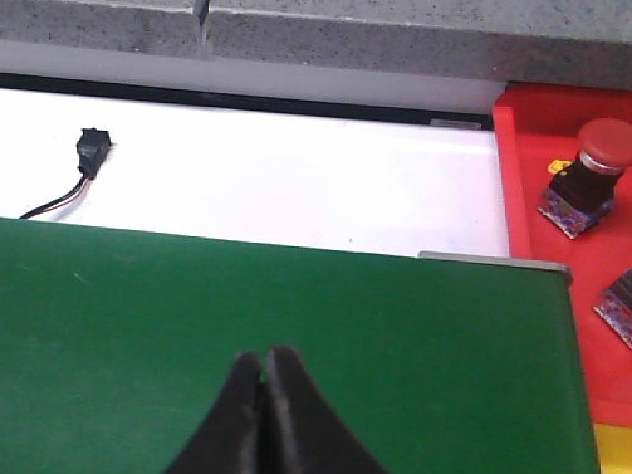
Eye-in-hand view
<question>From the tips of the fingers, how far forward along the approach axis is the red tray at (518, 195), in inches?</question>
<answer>11.3 in</answer>
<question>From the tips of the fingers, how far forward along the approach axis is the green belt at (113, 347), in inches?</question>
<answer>6.5 in</answer>
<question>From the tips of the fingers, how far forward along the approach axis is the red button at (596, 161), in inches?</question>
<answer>10.2 in</answer>
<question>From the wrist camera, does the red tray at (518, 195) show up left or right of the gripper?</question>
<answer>right</answer>
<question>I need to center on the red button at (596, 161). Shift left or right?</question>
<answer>right</answer>
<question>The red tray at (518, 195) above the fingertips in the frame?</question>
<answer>yes</answer>
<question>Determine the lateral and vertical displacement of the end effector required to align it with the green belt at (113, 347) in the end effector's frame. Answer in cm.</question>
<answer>7.6 cm left / 8.9 cm down</answer>
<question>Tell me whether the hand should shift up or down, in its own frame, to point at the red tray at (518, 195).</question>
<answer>down</answer>
